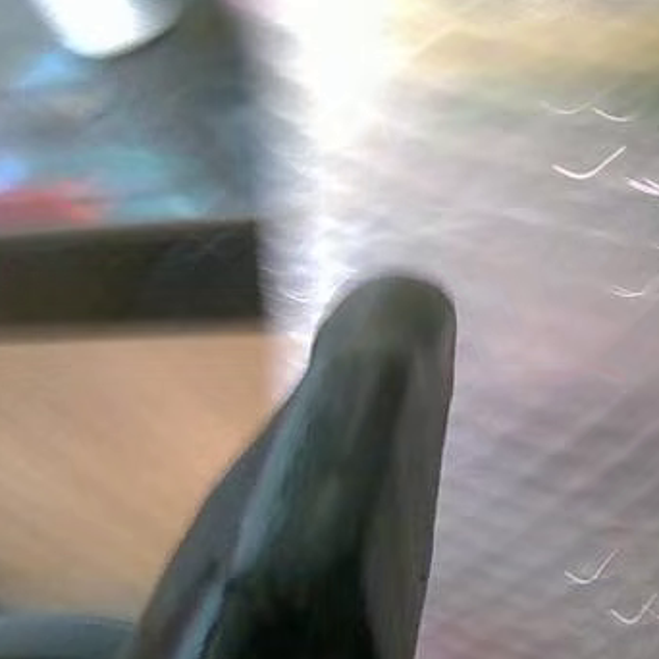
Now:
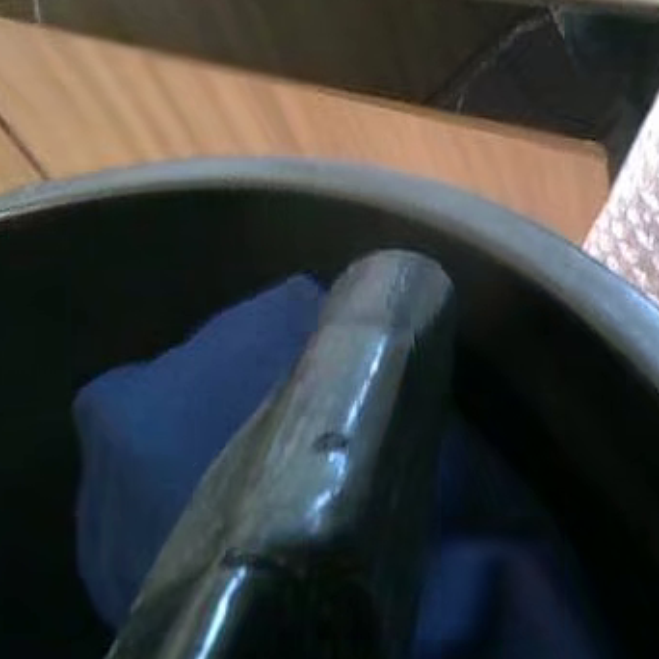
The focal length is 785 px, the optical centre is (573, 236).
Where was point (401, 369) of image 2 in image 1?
on the gripper
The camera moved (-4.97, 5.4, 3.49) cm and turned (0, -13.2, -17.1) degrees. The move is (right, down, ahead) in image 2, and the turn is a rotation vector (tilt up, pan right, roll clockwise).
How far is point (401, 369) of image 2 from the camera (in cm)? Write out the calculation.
Match in image 1: it moves with the camera, so can't triangulate
Depth by eye ~ 7.3 cm
